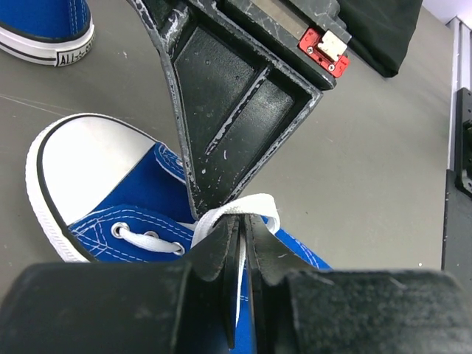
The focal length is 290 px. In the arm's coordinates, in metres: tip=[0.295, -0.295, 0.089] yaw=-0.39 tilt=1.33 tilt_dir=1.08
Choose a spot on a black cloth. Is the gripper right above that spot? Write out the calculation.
Black cloth: pixel (380, 25)
Spot straight below the gripper: (241, 214)
Offset right in the picture ≈ 0.227 m
Offset up in the picture ≈ 0.314 m
Picture right, in the arm's axes = (cos(yaw), sin(yaw)) = (cos(-0.39), sin(-0.39)) = (0.925, -0.380)
Picture up, in the arm's axes = (-sin(yaw), cos(yaw)) = (0.380, 0.925)
Move = offset right × picture right + offset up × picture up = 0.227 × (0.925, -0.380) + 0.314 × (0.380, 0.925) = (0.329, 0.204) m
New position = tip + move = (0.295, -0.295) + (0.329, 0.204) = (0.624, -0.091) m
Length of the move = √(0.329² + 0.204²) = 0.387 m
Lined up (within 0.02 m)? 0.387 ≥ 0.02, so no
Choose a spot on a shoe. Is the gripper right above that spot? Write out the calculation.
Shoe: pixel (48, 32)
Spot straight below the gripper: (241, 214)
Offset right in the picture ≈ -0.123 m
Offset up in the picture ≈ 0.118 m
Picture right, in the arm's axes = (cos(yaw), sin(yaw)) = (cos(-0.39), sin(-0.39)) = (0.925, -0.380)
Picture up, in the arm's axes = (-sin(yaw), cos(yaw)) = (0.380, 0.925)
Move = offset right × picture right + offset up × picture up = -0.123 × (0.925, -0.380) + 0.118 × (0.380, 0.925) = (-0.069, 0.156) m
New position = tip + move = (0.295, -0.295) + (-0.069, 0.156) = (0.226, -0.139) m
Length of the move = √((-0.069)² + 0.156²) = 0.171 m
Lined up (within 0.02 m)? 0.171 ≥ 0.02, so no
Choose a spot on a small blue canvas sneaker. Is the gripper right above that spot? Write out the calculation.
Small blue canvas sneaker: pixel (107, 191)
Spot straight below the gripper: (241, 214)
Offset right in the picture ≈ -0.068 m
Offset up in the picture ≈ 0.014 m
Picture right, in the arm's axes = (cos(yaw), sin(yaw)) = (cos(-0.39), sin(-0.39)) = (0.925, -0.380)
Picture up, in the arm's axes = (-sin(yaw), cos(yaw)) = (0.380, 0.925)
Move = offset right × picture right + offset up × picture up = -0.068 × (0.925, -0.380) + 0.014 × (0.380, 0.925) = (-0.058, 0.039) m
New position = tip + move = (0.295, -0.295) + (-0.058, 0.039) = (0.237, -0.256) m
Length of the move = √((-0.058)² + 0.039²) = 0.070 m
Lined up (within 0.02 m)? 0.070 ≥ 0.02, so no
